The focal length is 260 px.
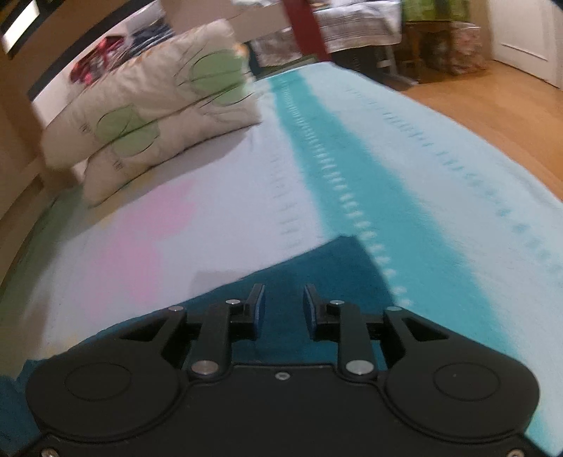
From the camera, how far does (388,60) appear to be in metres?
1.244

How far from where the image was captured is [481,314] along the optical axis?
158mm

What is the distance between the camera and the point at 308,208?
0.996 ft

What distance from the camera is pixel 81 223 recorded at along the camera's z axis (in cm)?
59.6

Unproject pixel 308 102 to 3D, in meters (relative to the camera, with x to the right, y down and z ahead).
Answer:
(0.051, -0.299, 0.537)

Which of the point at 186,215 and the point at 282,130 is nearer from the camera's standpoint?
the point at 186,215

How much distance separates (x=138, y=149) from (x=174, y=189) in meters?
0.182

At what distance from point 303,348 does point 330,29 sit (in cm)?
129.9

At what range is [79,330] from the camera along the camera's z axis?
30.1 cm

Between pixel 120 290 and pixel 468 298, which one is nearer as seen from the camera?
pixel 468 298

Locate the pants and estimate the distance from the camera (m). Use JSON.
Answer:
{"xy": [317, 267], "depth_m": 0.245}

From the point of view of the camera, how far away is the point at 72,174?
93.0 centimetres

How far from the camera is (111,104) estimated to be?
1.404 ft

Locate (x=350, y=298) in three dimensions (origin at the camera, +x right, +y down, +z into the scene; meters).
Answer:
(0.054, 0.052, 0.213)

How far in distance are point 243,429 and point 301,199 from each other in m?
0.292

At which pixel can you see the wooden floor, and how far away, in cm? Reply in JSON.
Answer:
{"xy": [493, 116], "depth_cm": 81.2}

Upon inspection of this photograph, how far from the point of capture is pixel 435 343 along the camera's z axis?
62 millimetres

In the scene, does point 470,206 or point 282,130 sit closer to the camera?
point 470,206

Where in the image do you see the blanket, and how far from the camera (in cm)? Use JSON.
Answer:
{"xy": [352, 176], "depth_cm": 31.7}

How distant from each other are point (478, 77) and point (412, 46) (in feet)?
1.768
